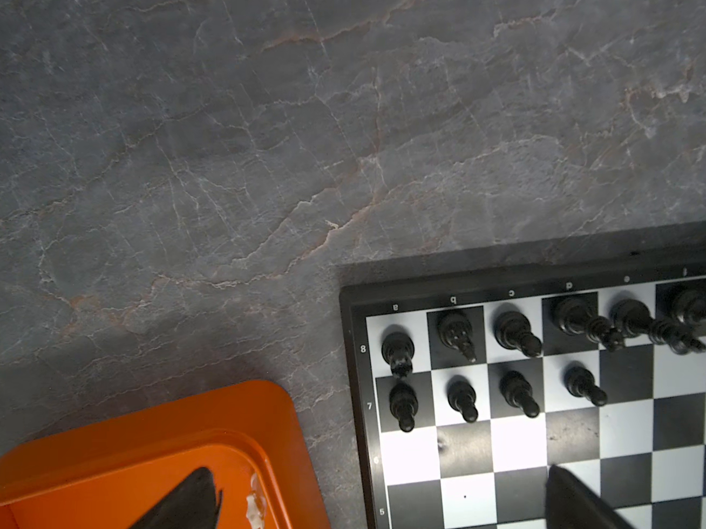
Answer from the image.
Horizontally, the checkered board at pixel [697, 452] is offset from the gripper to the right.
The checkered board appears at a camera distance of 21.5 centimetres.
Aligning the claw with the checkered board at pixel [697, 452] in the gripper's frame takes 18.9 centimetres right and 9.5 centimetres down.
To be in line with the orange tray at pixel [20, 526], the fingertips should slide 22.2 centimetres left.
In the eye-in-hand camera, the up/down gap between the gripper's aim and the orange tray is 14.1 centimetres down.
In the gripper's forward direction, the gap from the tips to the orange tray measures 7.7 centimetres.
